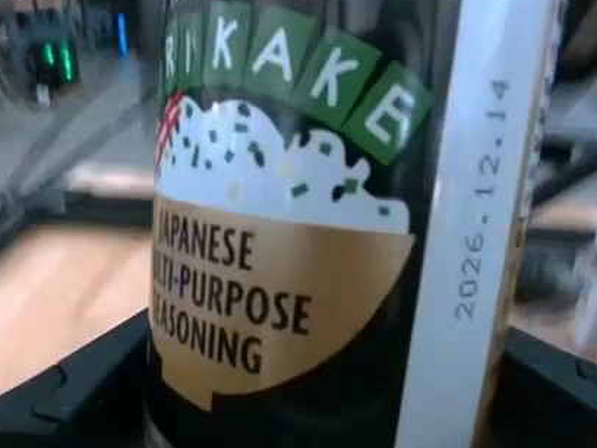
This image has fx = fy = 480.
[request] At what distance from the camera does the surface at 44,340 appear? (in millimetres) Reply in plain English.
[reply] The surface at 44,340 is at a depth of 364 millimetres.
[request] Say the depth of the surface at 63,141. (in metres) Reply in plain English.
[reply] Looking through the camera, the surface at 63,141 is about 3.179 metres away.
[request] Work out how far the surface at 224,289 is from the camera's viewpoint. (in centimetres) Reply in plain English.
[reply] The z-distance from the camera to the surface at 224,289 is 6.1 centimetres.
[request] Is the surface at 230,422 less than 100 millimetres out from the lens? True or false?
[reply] True
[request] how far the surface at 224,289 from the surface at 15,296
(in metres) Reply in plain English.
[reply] A straight line from the surface at 224,289 to the surface at 15,296 would be 0.431 metres long.
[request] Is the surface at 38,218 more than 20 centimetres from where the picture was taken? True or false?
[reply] True
